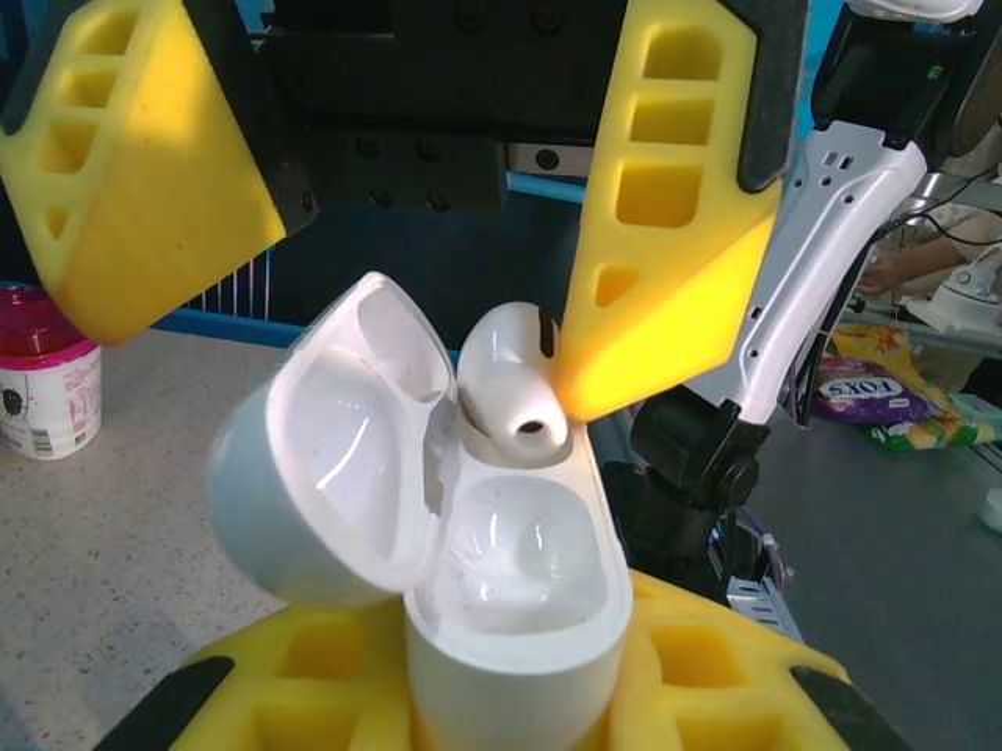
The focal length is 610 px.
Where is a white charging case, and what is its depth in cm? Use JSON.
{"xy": [503, 582], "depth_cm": 6.2}
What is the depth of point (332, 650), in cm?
6.9
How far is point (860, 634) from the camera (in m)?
0.466
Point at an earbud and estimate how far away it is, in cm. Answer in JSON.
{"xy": [506, 355], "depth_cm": 8.5}
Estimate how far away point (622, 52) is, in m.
0.088
